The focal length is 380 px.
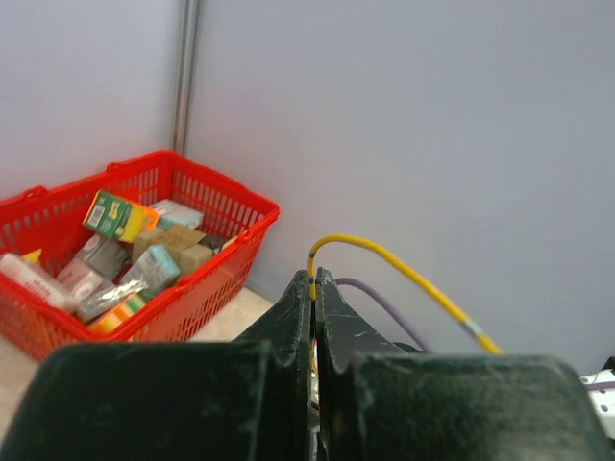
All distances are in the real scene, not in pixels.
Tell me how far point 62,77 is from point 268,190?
41.9 centimetres

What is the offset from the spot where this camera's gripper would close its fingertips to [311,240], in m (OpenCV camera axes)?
(-0.003, 0.002, 0.699)

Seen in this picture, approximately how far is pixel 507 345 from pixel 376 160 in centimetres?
46.1

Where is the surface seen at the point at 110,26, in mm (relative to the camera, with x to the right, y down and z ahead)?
(-335, -340, 616)

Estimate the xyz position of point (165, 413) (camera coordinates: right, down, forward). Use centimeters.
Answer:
(-1.2, 1.5, 3.0)

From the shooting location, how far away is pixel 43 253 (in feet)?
2.131

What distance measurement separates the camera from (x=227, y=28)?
0.728 metres

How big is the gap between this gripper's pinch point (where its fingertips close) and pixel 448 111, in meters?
0.574

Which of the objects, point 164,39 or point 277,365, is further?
point 164,39

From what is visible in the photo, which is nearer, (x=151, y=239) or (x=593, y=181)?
(x=593, y=181)

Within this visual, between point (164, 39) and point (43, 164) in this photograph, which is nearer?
point (43, 164)

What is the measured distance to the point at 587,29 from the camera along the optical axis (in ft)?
1.694

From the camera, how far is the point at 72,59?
584mm

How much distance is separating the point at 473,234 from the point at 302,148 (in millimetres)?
371

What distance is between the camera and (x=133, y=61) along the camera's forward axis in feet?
2.241

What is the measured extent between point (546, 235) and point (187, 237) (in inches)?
26.19

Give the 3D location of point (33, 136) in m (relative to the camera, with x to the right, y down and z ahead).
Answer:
(-0.440, -0.149, 0.584)

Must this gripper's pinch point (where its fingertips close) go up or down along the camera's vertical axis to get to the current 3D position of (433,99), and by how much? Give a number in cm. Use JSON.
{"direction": "up", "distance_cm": 24.1}

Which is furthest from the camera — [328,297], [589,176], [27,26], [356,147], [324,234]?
[324,234]

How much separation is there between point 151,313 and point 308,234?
422mm

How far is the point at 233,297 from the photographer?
868mm

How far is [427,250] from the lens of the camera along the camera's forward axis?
0.745 metres

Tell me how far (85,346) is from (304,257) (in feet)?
2.766

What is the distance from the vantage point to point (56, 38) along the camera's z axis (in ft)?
1.806

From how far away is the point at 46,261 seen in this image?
662 millimetres

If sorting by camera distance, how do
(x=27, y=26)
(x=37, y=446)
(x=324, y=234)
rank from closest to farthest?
(x=37, y=446) → (x=27, y=26) → (x=324, y=234)

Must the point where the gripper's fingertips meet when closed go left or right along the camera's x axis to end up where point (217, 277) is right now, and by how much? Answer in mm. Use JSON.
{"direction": "left", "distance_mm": 171}
